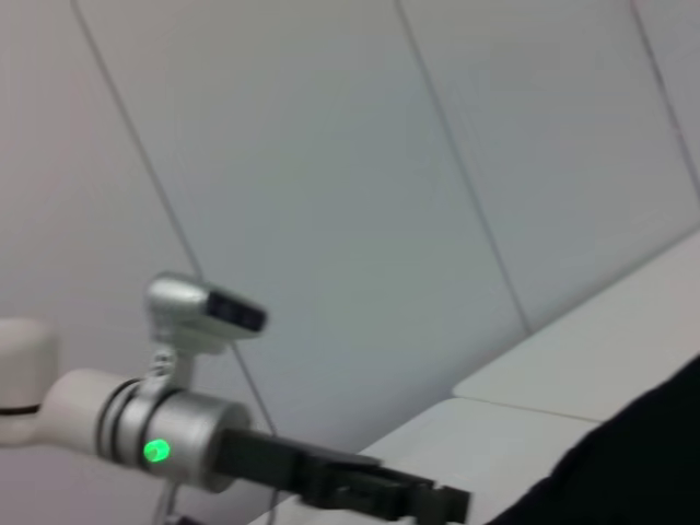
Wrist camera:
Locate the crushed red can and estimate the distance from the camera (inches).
Can't see any crushed red can.
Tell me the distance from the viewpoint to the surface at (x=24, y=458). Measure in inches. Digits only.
28.9
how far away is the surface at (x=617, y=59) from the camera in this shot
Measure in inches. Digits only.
40.6
